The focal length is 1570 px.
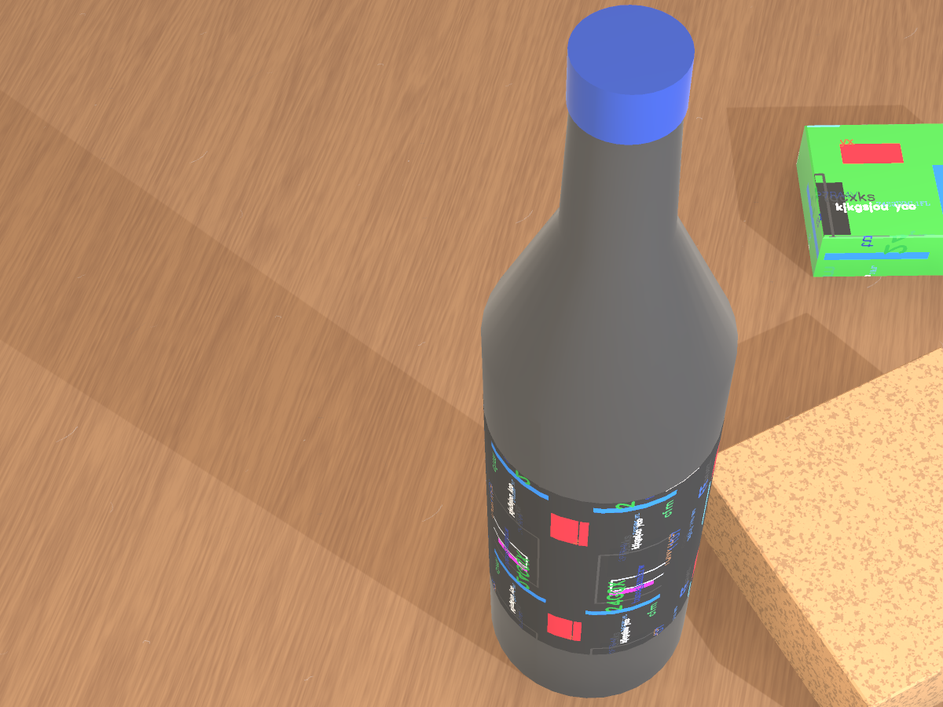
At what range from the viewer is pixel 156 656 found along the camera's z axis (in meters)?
0.61

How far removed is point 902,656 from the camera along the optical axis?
0.56 m

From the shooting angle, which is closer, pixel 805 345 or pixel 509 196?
pixel 805 345

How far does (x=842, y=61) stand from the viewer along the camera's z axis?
785mm

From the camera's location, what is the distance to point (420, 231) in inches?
28.75

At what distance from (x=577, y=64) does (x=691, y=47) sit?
0.090ft

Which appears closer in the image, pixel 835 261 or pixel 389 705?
pixel 389 705

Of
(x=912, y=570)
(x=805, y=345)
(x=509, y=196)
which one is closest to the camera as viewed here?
(x=912, y=570)

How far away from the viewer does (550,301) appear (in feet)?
1.41

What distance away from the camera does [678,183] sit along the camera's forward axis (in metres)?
0.41

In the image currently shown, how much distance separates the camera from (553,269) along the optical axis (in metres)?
0.43

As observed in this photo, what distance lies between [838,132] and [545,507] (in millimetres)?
312

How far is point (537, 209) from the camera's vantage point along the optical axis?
736 millimetres

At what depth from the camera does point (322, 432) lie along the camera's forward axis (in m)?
0.67

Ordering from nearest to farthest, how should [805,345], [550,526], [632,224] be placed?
[632,224] → [550,526] → [805,345]

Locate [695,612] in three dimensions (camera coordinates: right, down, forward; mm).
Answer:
(88, 101, 617)

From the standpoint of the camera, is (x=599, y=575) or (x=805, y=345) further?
(x=805, y=345)

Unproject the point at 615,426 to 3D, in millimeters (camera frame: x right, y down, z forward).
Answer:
(41, 21, 442)

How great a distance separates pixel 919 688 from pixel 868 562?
0.05 m

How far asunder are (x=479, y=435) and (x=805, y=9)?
1.000 ft

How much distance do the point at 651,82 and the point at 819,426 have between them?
0.923 feet

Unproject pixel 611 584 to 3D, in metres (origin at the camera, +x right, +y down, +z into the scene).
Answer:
(0.046, 0.076, 0.519)

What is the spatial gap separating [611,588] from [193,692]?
181mm
